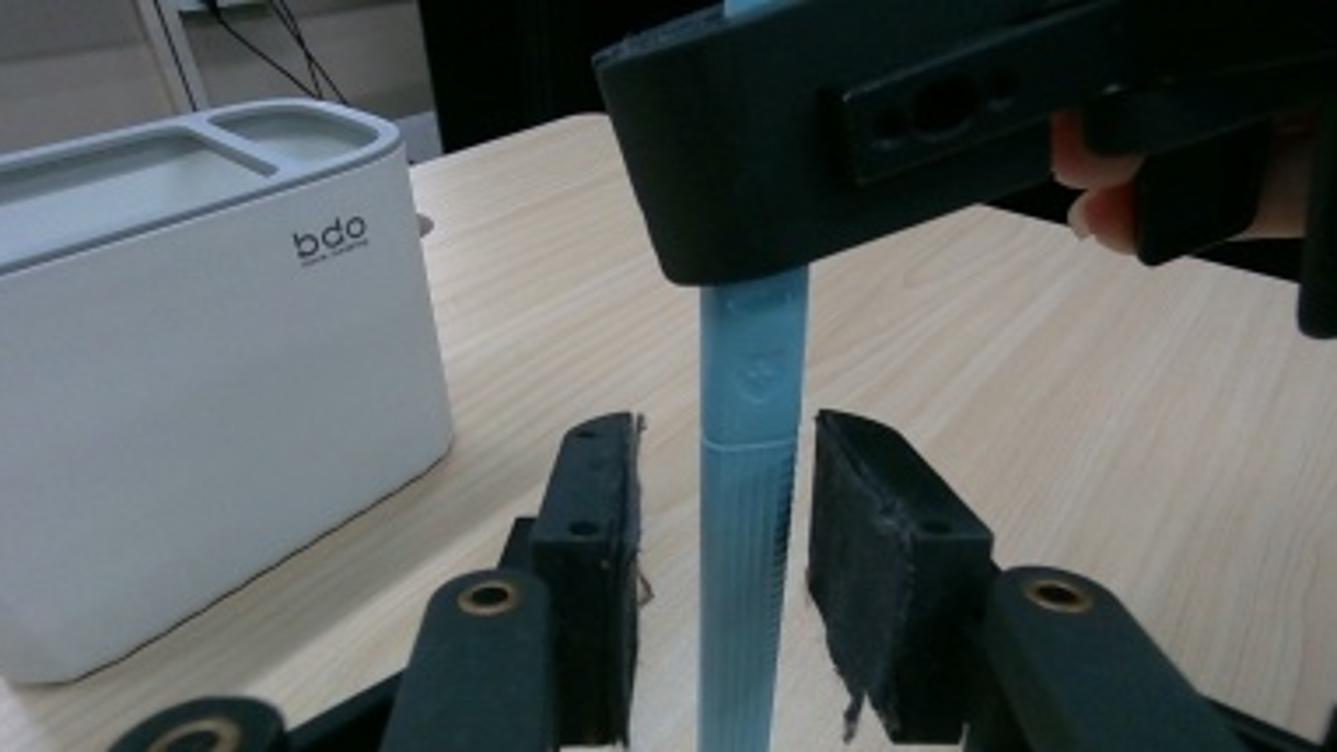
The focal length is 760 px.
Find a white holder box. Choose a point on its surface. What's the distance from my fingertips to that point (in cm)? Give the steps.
Where the fingertips would meet: at (734, 462), depth ≈ 11.2 cm
White holder box: at (187, 396), depth ≈ 18.6 cm
Forward = object depth - fingertip depth = 18.6 - 11.2 = 7.4 cm
Right of the fingertips ≈ -12.8 cm
Down from the fingertips ≈ -1.2 cm
Distance = sqrt(forward^2 + right^2 + down^2) = sqrt(7.4^2 + (-12.8)^2 + (-1.2)^2) = 14.8 cm
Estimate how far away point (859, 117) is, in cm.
6.6
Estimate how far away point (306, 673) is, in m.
0.20
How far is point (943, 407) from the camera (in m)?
0.30
